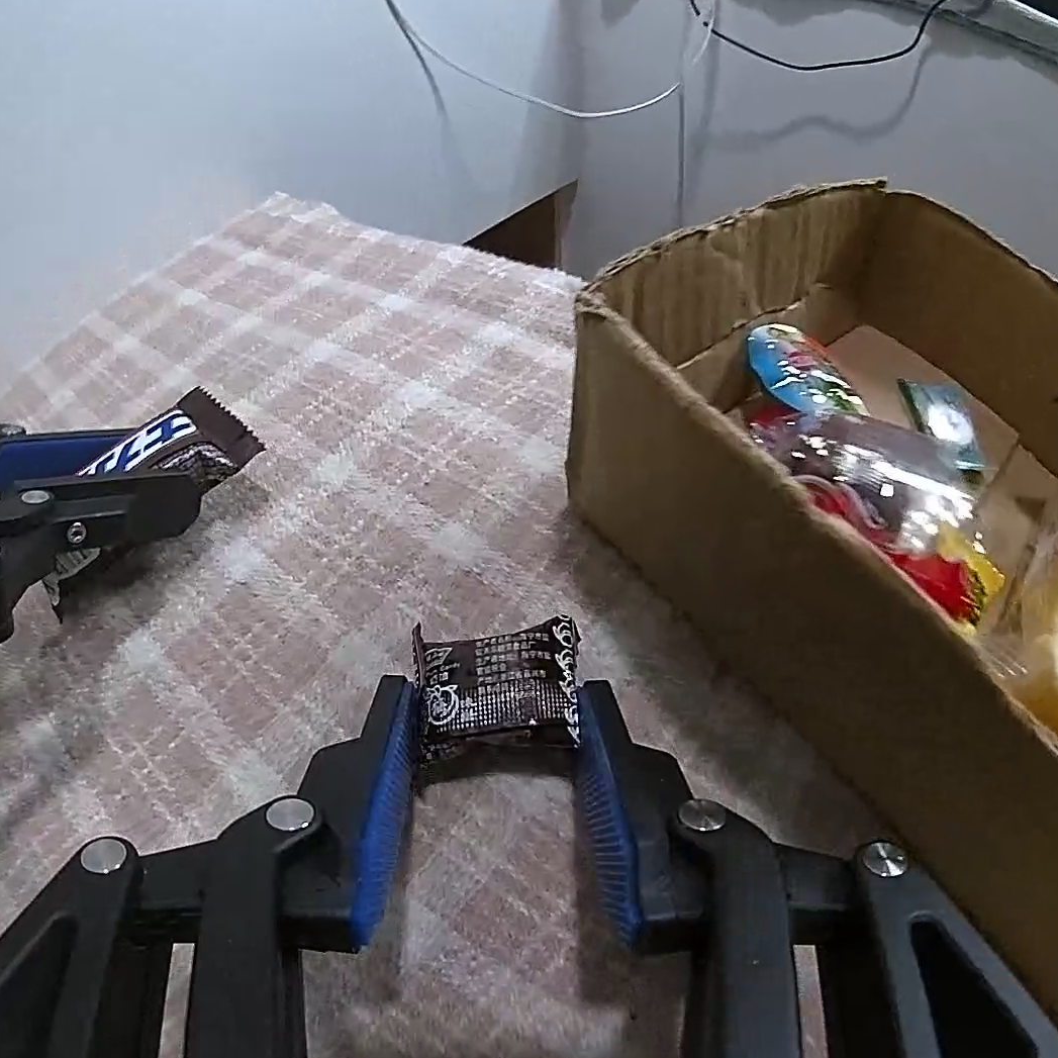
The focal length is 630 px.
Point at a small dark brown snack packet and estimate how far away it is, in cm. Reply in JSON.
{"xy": [496, 687], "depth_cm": 12.4}
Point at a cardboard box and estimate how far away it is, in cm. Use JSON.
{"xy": [788, 596], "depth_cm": 9.9}
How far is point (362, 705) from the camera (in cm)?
13.7
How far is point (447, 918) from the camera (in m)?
0.11
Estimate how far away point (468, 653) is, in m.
0.13
